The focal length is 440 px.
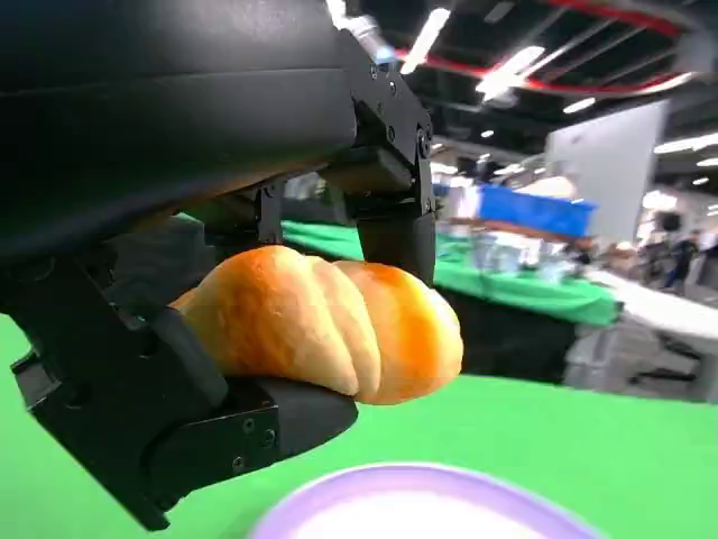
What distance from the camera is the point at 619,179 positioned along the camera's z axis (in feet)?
3.700

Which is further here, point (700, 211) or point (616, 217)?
point (700, 211)

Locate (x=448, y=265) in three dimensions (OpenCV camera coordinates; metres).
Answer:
(0.152, -0.010, 0.811)

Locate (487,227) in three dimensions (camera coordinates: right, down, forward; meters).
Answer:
(0.248, -0.089, 0.896)

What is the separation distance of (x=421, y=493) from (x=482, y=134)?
5428mm

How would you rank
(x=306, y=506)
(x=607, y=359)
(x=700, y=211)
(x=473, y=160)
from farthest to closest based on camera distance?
(x=473, y=160) → (x=700, y=211) → (x=607, y=359) → (x=306, y=506)

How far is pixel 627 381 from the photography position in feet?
7.455

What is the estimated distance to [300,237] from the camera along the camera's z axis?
0.800m

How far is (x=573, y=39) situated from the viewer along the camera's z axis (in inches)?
165.84

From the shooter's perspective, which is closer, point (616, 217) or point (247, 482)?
point (247, 482)

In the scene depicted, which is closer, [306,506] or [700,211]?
[306,506]

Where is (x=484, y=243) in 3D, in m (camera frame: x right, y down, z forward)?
(0.226, -0.054, 0.842)

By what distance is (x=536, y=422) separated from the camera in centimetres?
40.7

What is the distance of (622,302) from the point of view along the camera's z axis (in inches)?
31.07

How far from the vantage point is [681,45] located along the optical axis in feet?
12.248

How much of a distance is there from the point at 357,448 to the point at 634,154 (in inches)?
43.66

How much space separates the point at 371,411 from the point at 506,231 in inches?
23.98

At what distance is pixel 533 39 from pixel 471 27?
0.647 meters

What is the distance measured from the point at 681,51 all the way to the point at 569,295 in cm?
430.2

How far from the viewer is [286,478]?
0.272 meters

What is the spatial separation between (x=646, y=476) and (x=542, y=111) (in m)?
5.504

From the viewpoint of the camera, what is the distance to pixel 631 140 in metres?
1.112

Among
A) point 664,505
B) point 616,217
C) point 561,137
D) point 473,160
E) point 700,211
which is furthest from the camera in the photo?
point 473,160
